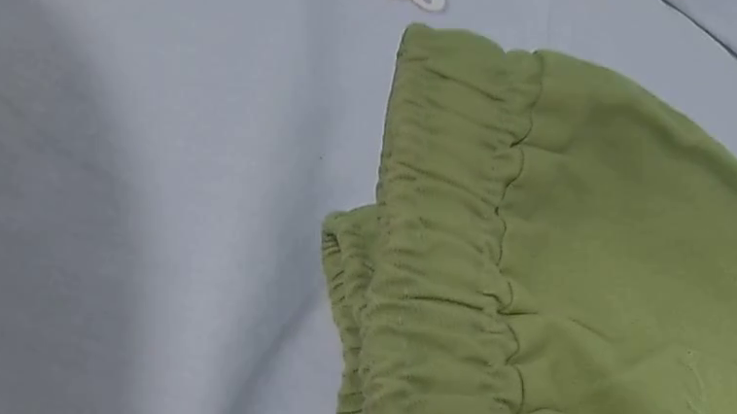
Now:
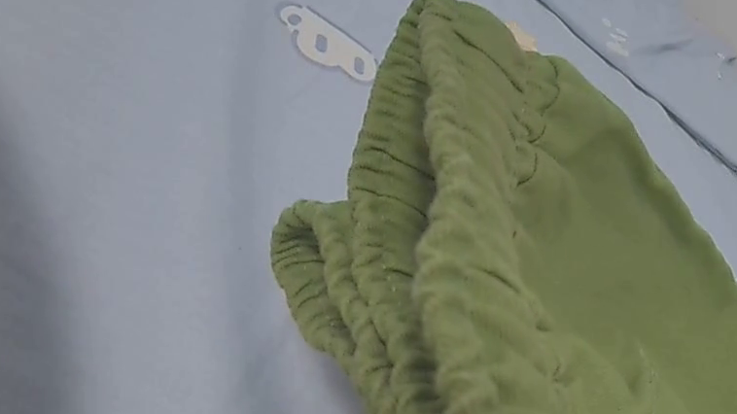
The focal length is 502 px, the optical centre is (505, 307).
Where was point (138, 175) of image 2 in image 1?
[217, 87]
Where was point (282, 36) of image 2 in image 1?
out of view
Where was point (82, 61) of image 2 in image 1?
out of view
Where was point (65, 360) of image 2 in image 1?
[147, 257]
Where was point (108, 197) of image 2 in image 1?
[187, 107]
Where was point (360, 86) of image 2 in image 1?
[428, 12]
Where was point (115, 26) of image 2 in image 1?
out of view
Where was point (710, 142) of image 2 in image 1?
out of view
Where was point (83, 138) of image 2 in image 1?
[159, 55]
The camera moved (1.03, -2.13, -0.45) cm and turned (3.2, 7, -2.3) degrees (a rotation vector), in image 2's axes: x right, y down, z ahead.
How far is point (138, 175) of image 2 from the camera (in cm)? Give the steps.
Same point in image 1: (217, 87)
Lens distortion: too large to triangulate
Depth ≈ 11.9 cm
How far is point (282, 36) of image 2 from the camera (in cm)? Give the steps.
Same point in image 1: out of view, so can't triangulate
Depth ≈ 17.9 cm
